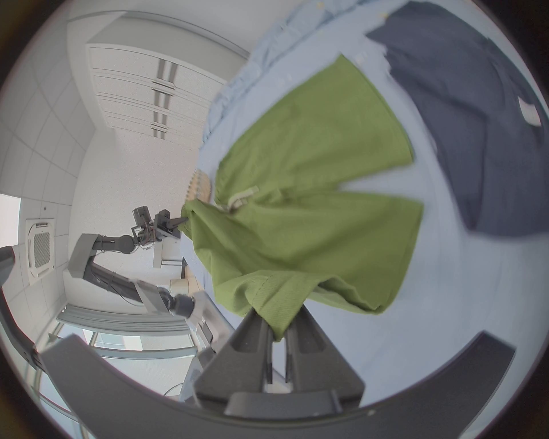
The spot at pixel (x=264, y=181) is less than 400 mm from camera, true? Yes
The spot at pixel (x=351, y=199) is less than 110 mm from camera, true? No
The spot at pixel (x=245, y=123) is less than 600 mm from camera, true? Yes
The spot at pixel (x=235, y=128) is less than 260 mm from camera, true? No
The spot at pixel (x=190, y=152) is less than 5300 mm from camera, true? Yes
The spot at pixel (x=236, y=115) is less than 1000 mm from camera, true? Yes
